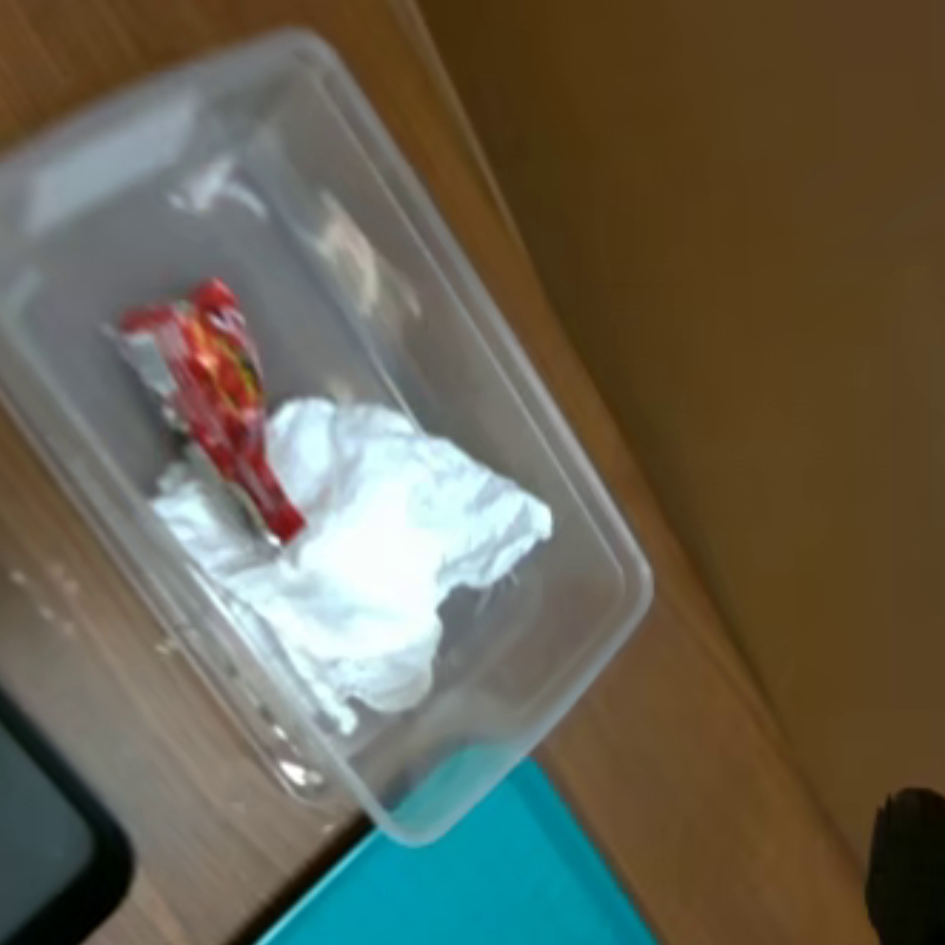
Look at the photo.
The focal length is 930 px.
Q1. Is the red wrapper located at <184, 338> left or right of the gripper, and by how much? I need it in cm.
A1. Close to 11.8 centimeters left.

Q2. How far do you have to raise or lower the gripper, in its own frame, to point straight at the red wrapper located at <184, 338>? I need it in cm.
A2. Go 5.3 centimeters down.

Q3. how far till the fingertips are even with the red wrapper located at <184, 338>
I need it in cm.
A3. 35.7 centimeters or so.

